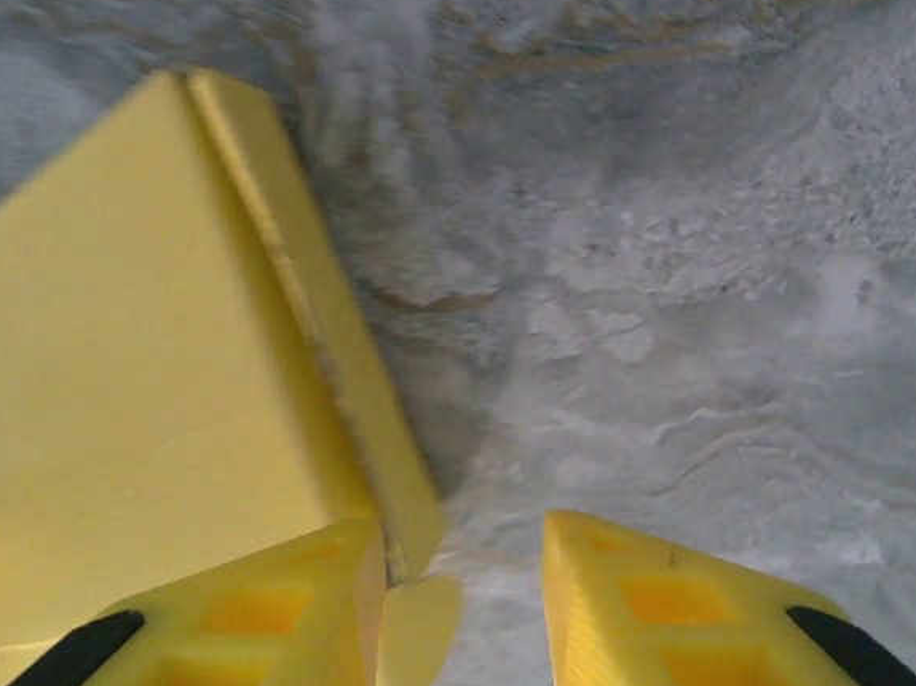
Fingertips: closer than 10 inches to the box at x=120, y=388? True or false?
true
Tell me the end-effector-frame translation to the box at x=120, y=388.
left: 3.7 inches; down: 0.8 inches; forward: 3.0 inches
